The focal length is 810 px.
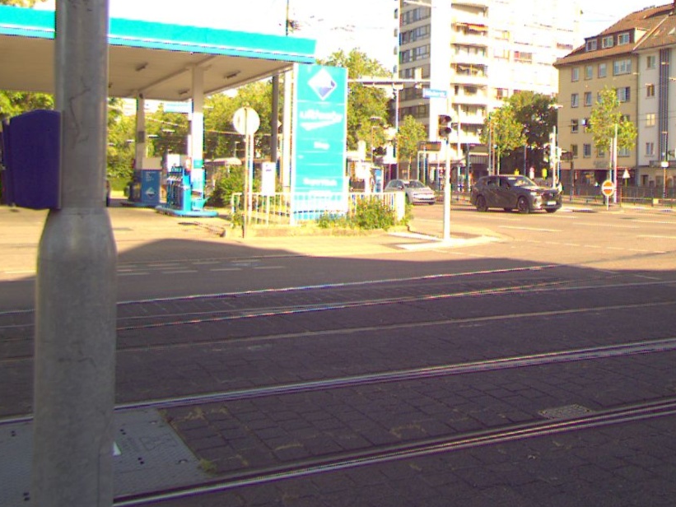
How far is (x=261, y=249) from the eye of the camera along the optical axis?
15.5 metres

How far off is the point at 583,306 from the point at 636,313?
26.0 inches

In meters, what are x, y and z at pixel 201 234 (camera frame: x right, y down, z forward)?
(-2.80, -0.41, 17.42)

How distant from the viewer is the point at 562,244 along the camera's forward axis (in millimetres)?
15967

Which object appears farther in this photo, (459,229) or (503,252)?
(459,229)

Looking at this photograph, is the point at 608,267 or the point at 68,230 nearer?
the point at 608,267

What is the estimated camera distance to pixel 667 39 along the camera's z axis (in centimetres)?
7221

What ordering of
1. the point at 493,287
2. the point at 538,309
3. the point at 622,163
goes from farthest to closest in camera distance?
the point at 622,163
the point at 493,287
the point at 538,309

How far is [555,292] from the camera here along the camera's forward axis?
30.1 ft

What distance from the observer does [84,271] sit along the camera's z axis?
1197cm

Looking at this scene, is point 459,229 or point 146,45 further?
point 146,45

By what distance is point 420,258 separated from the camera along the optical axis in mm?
13468

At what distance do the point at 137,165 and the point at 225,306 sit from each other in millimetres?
25096

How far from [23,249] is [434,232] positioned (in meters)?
8.76

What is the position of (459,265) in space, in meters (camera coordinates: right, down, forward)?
(1.79, 0.17, 11.85)

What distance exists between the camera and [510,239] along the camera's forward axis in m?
17.4

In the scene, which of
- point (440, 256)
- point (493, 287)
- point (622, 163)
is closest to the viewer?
point (493, 287)

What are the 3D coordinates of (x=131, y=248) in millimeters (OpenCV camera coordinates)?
(-3689, -113, 15227)

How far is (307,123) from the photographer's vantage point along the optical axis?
778 inches

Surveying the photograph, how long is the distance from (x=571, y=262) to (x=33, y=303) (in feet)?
24.7

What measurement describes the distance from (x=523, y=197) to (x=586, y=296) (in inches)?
1048

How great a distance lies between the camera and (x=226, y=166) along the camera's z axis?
35.8 meters

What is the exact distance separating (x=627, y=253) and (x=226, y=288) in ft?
24.3
